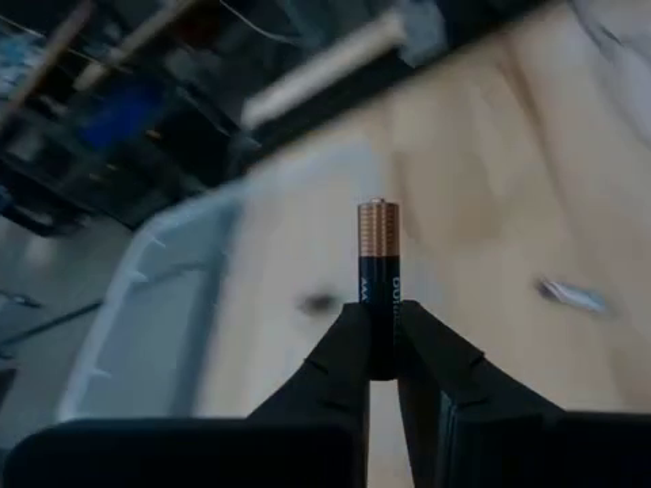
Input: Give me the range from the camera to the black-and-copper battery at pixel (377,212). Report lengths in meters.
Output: 0.109 meters
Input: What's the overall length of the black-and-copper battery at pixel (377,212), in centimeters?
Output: 4.3 centimeters
